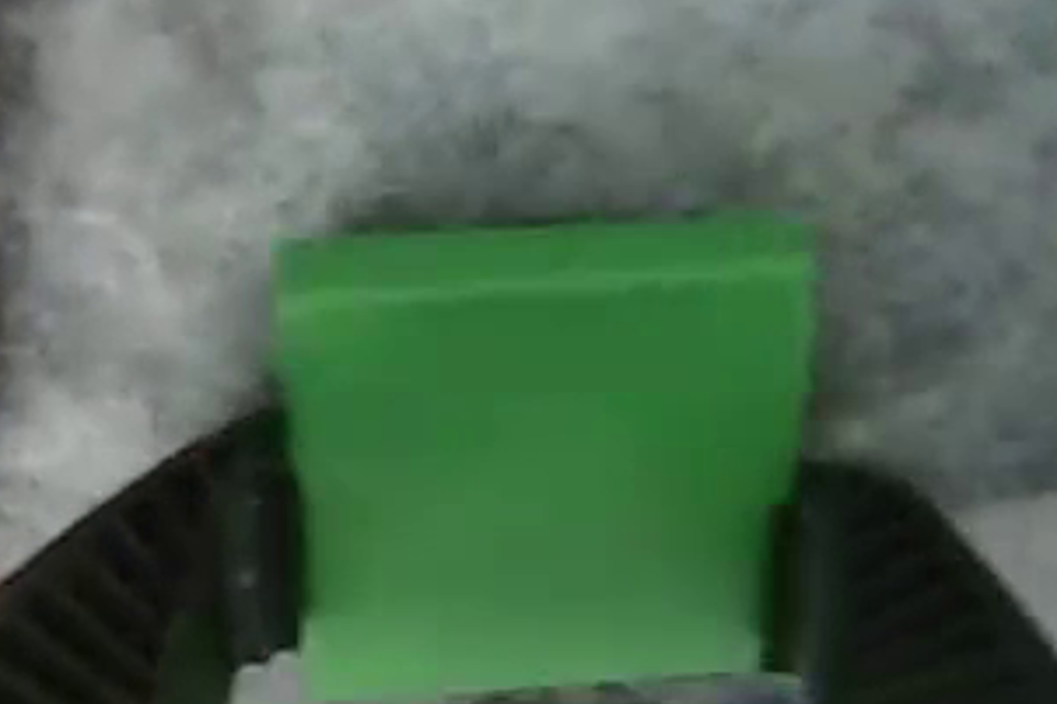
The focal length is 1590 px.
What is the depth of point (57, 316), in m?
0.116
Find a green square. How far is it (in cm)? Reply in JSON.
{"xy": [544, 418], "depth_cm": 10.8}
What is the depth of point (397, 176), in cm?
11.0
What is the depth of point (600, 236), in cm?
10.6
